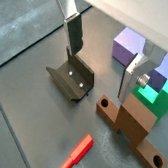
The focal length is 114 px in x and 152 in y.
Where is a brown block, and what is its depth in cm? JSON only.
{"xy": [135, 123], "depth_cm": 20.7}
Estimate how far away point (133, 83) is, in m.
0.113
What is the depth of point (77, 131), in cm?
29.7
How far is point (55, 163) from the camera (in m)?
0.264
